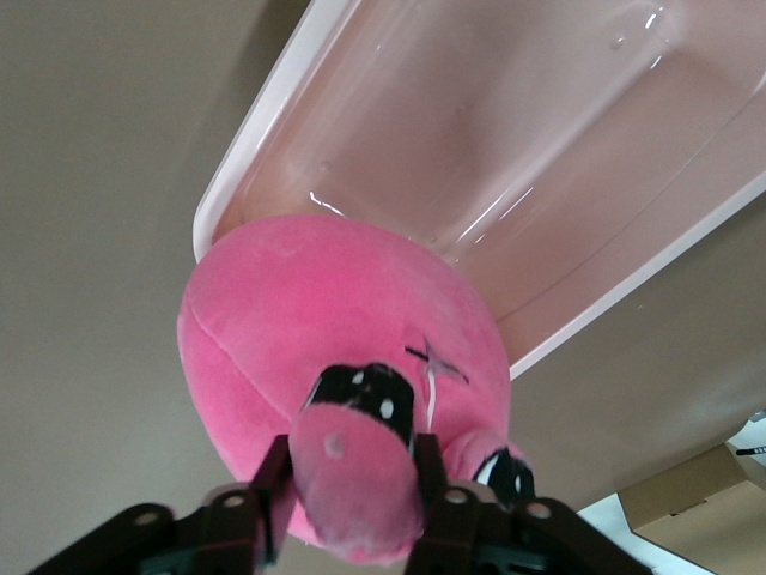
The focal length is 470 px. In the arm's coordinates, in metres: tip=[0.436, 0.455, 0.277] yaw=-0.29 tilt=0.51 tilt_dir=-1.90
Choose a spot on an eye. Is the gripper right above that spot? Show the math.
Eye: at (356, 474)
Spot straight below the gripper: (375, 169)
Offset right in the image ~ 0.003 m
Offset up in the image ~ 0.025 m, after correcting for the viewing angle (in raw pixels, the point is below the landing spot)
Image right, in the arm's axes = (cos(yaw), sin(yaw)) = (cos(-0.29), sin(-0.29)) = (0.958, -0.286)
Image up, in the arm's axes = (-sin(yaw), cos(yaw)) = (0.286, 0.958)
Move = offset right * image right + offset up * image up = 0.003 * (0.958, -0.286) + 0.025 * (0.286, 0.958) = (0.010, 0.023) m
Goal = tip + move = (0.436, 0.455) + (0.010, 0.023) = (0.446, 0.478) m
Distance to move = sqrt(0.010**2 + 0.023**2) = 0.025 m
Lined up (within 0.02 m)? 0.025 >= 0.02, so no
